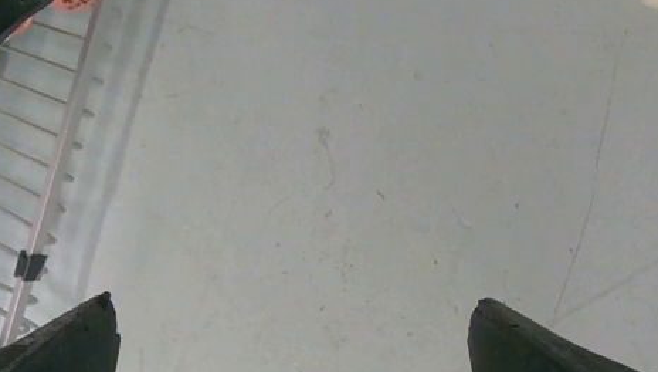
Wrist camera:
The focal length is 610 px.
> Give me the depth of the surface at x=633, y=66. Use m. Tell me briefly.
Roughly 0.348 meters from the viewpoint.
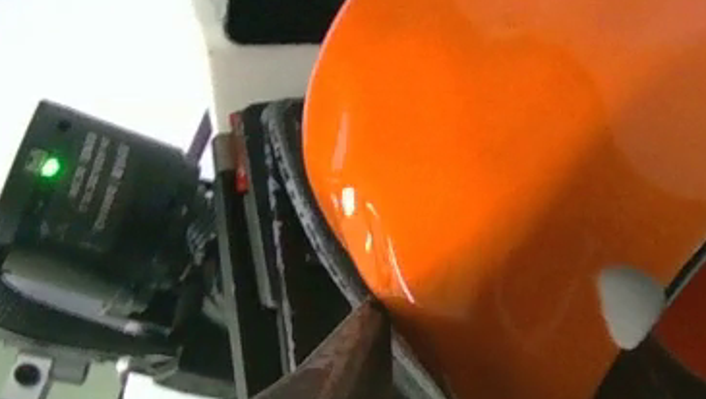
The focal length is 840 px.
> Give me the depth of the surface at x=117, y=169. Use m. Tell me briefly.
Roughly 0.274 meters from the viewpoint.
